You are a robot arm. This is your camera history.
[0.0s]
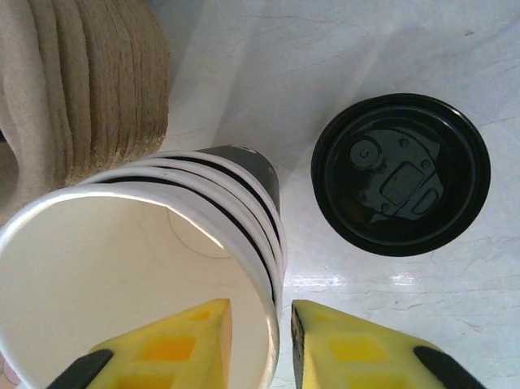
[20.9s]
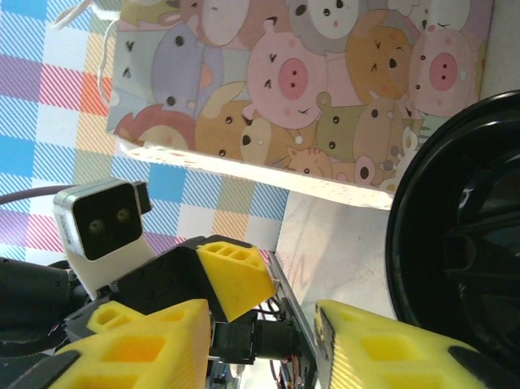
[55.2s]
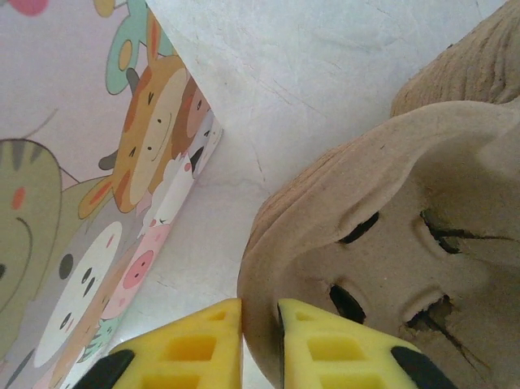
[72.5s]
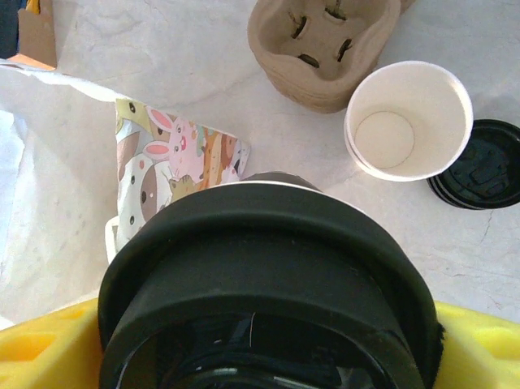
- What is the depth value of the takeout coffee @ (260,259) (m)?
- 0.062 m
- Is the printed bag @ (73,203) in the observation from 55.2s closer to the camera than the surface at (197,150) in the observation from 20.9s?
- Yes
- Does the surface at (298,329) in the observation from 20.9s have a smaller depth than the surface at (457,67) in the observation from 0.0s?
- No
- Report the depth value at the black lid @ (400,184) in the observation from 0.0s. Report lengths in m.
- 0.191 m
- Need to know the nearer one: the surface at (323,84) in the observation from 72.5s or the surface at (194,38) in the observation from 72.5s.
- The surface at (323,84) in the observation from 72.5s
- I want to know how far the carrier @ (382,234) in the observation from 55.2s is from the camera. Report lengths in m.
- 0.134 m
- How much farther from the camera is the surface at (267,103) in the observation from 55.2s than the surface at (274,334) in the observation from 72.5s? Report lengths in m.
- 0.172 m
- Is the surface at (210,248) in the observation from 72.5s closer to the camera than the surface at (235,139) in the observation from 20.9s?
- Yes
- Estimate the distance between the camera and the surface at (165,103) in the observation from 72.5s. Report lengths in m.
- 0.435 m
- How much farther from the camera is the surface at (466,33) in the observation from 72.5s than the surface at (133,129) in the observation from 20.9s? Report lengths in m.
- 0.155 m
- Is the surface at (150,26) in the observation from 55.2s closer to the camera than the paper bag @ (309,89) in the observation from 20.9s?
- Yes
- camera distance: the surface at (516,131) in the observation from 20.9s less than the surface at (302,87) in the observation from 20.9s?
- Yes
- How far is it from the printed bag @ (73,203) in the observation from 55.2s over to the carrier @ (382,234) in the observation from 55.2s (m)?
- 0.114 m
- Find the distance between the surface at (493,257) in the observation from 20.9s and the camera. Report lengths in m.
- 0.107 m
